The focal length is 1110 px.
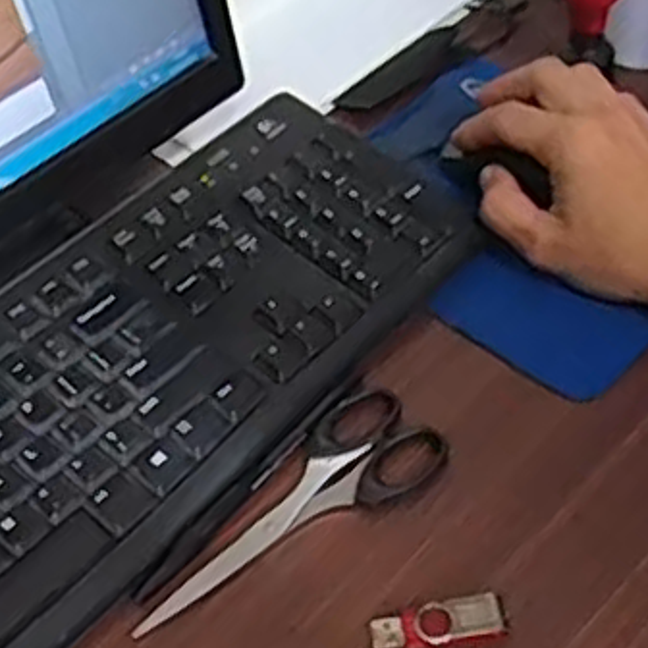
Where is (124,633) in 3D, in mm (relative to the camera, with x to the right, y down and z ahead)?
(-80, 125, 445)

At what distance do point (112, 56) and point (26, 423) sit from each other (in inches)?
6.47

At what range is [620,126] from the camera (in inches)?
20.78

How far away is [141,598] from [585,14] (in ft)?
1.327

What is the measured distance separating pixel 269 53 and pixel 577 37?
0.275 meters

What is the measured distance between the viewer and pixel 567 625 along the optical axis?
0.428m

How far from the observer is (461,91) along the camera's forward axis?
26.32 inches

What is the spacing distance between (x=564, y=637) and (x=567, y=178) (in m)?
0.219

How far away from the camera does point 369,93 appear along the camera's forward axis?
2.167ft

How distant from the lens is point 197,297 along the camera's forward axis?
21.16 inches

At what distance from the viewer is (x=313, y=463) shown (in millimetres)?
492

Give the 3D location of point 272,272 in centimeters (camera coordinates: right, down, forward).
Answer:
(-2.4, -2.4, 54.6)

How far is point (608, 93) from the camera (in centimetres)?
54.3

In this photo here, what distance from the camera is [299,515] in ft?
1.558

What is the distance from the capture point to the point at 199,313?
532 millimetres

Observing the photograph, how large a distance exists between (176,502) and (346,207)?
7.20 inches

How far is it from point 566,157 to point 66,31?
229 mm

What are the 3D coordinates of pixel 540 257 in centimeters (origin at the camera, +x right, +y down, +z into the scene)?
(10.7, -3.2, 54.1)
